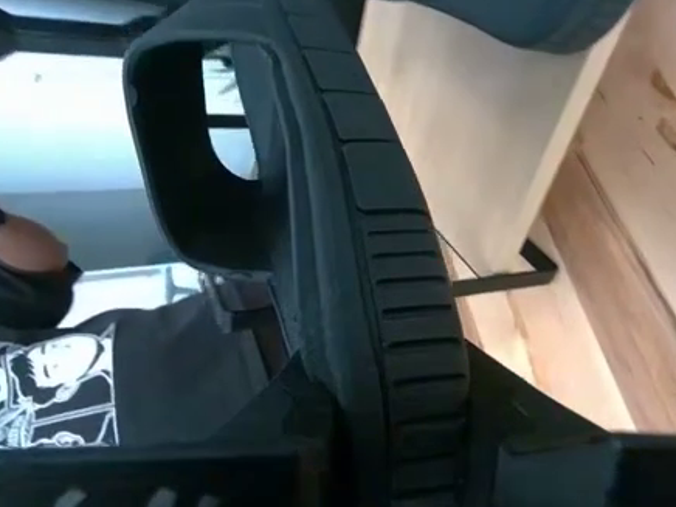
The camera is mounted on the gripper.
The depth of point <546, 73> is 20 centimetres.
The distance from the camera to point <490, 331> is 32 centimetres.
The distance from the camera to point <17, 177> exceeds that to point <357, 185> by 318 centimetres.
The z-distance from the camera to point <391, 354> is 7 centimetres.
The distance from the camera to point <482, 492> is 6 centimetres.
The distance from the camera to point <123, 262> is 351 centimetres.
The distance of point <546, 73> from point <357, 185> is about 16 centimetres.
